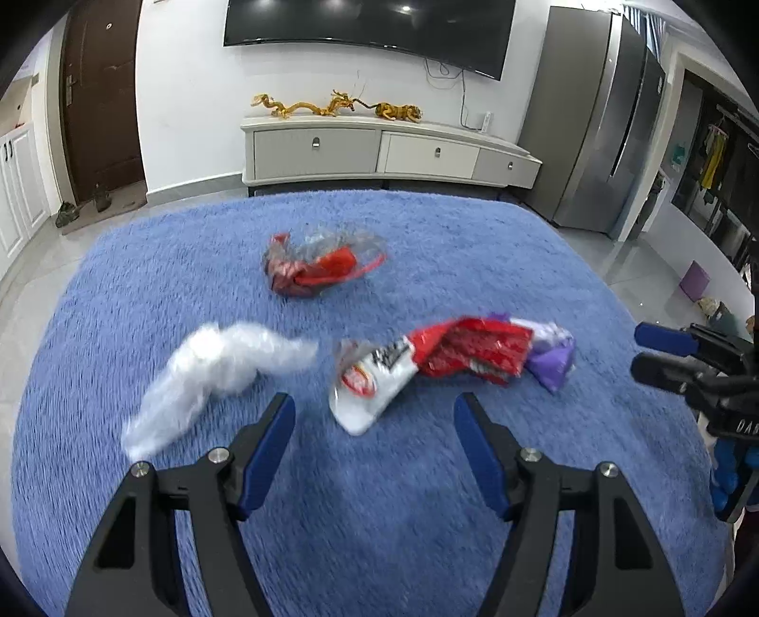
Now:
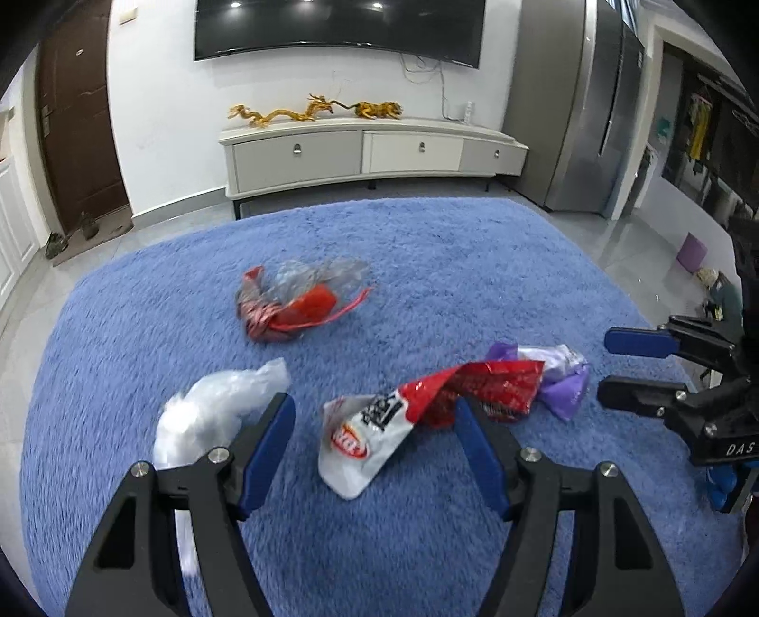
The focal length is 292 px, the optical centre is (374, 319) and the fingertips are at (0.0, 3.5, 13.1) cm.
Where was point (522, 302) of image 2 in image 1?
[518, 289]
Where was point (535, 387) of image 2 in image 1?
[525, 352]
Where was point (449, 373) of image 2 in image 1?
[449, 325]
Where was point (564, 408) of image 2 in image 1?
[551, 378]
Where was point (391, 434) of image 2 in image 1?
[397, 374]
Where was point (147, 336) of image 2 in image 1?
[173, 285]
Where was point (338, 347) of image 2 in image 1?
[353, 306]
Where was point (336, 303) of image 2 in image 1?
[356, 265]
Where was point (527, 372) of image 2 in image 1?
[518, 336]
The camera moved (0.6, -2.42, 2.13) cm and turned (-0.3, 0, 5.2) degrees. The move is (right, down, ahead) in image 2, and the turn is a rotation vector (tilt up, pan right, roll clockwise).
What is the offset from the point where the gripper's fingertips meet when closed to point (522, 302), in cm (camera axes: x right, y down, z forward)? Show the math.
Match in image 1: (518, 289)
Lens distortion: too large to triangulate
Estimated depth ≈ 20.5 cm
Right of the camera ≈ 11.4 cm
Down from the camera ≈ -1.3 cm
From the fingertips = (right, down, depth) - fingertips = (11.4, -1.3, 20.5) - (0.0, 3.5, 13.1) = (11.4, -4.8, 7.4) cm
Between the fingers? no
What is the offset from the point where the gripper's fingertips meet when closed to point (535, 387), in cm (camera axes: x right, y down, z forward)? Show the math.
Match in image 1: (525, 352)
Lens distortion: too large to triangulate
Estimated depth ≈ 12.5 cm
Right of the camera ≈ 7.9 cm
Down from the camera ≈ 3.3 cm
From the fingertips = (right, down, depth) - fingertips = (7.9, 3.3, 12.5) - (0.0, 3.5, 13.1) = (7.9, -0.2, -0.6) cm
Between the fingers? no
